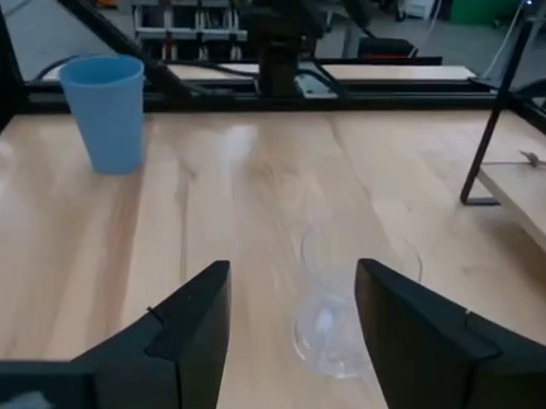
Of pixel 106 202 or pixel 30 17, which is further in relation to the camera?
pixel 30 17

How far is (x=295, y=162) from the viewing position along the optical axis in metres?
0.478

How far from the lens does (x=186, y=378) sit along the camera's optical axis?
0.062 m

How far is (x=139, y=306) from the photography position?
30.2cm

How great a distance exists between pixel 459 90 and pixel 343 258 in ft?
1.442

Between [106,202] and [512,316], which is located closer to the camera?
[512,316]

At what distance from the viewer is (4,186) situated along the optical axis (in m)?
0.403

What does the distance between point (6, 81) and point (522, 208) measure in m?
0.592

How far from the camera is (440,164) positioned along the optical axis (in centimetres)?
49.5

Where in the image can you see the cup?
[354,307]

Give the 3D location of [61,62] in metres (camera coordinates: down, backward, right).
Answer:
(-0.235, -0.654, -0.351)

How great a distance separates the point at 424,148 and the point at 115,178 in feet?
1.229

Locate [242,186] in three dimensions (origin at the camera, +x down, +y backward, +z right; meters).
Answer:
(-0.019, -0.433, -0.034)

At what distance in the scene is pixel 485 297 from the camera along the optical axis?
33.6 cm

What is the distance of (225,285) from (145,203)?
33.1 cm

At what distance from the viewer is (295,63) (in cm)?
55.5

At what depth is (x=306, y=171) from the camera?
18.32 inches
